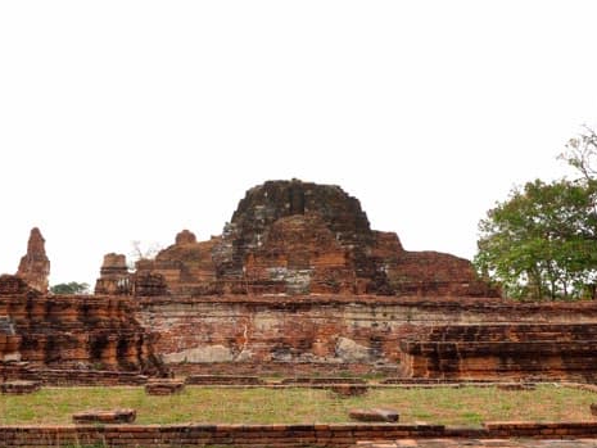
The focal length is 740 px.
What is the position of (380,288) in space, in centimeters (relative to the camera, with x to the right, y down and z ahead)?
(297, 232, 2683)

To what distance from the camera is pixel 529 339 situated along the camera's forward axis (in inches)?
522

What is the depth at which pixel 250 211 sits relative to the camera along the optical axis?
32.4m

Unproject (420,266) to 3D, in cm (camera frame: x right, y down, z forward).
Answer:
(541, 188, 3294)

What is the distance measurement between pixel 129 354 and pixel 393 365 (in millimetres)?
6317

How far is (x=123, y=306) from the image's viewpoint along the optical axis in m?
15.9

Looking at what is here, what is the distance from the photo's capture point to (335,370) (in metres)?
17.4

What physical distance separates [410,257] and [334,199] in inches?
170

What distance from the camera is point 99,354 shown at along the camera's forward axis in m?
14.0

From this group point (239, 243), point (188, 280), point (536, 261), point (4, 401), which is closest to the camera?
point (4, 401)

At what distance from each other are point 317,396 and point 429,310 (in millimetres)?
9072

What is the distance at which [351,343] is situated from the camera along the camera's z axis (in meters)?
17.8

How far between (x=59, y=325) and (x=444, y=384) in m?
7.45

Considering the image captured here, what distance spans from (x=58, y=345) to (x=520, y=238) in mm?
18870

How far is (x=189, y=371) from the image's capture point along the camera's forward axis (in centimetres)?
1733

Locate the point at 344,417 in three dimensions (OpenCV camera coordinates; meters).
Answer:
(0.47, 1.99, 7.59)

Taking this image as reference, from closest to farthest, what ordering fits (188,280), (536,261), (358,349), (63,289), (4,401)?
1. (4,401)
2. (358,349)
3. (536,261)
4. (188,280)
5. (63,289)

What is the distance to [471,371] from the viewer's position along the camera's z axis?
12938 mm

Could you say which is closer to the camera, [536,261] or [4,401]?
[4,401]

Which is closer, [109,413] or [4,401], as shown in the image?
[109,413]

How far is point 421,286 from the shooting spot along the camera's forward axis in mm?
31937

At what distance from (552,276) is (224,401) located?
19453 millimetres

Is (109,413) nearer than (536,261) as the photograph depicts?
Yes
